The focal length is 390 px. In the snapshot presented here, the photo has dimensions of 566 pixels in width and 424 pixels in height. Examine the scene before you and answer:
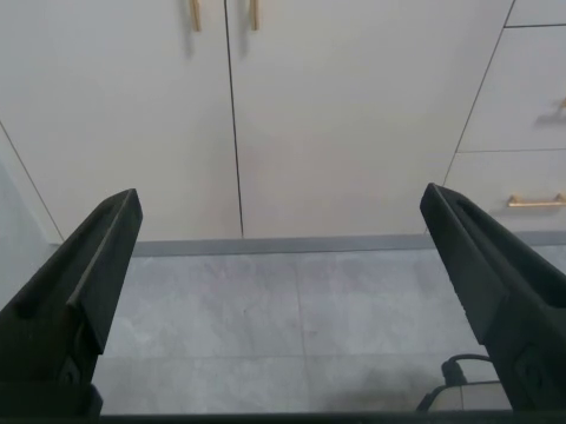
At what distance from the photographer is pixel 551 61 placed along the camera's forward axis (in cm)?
61.3

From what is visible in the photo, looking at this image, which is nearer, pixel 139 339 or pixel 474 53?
pixel 474 53

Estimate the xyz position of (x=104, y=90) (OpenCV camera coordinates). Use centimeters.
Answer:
(-27.8, -19.0, 57.3)

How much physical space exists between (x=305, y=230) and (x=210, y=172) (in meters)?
0.254

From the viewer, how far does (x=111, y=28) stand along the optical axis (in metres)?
0.513

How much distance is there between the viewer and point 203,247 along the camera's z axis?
3.060ft

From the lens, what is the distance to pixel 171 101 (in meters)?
0.598

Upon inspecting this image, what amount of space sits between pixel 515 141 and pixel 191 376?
2.421 ft

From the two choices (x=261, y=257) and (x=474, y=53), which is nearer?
(x=474, y=53)

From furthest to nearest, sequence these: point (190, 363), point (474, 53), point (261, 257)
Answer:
1. point (261, 257)
2. point (190, 363)
3. point (474, 53)

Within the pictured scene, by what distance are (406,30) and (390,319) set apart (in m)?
0.562

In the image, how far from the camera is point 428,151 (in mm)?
713

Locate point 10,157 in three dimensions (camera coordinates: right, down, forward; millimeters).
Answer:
(-485, -98, 638)

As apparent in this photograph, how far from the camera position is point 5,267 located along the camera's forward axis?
0.640 meters

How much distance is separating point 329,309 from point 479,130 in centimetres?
45.6

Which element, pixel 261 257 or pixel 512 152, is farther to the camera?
pixel 261 257

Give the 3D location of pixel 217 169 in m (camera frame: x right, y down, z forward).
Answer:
(-0.123, -0.079, 0.700)

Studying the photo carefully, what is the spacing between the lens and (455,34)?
0.567 m

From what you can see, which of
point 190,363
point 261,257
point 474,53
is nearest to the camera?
point 474,53

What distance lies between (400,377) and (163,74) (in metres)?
0.681

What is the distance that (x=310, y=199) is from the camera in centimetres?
77.7

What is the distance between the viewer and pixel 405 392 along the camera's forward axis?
0.716m

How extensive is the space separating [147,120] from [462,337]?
2.438ft
